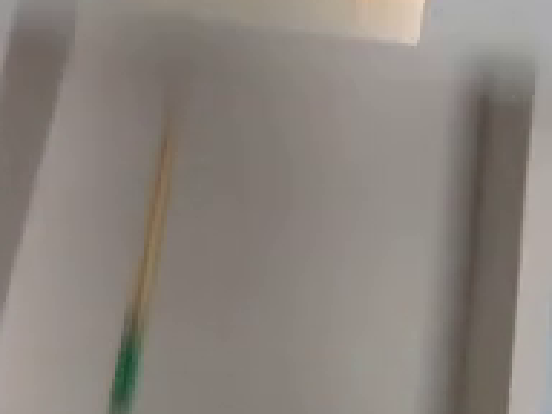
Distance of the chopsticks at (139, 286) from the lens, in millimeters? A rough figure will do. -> About 664 millimeters from the camera.
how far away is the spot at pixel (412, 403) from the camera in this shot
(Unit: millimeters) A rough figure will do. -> Maybe 644 millimeters.
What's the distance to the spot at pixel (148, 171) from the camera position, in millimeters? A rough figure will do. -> Depth: 678 millimeters.
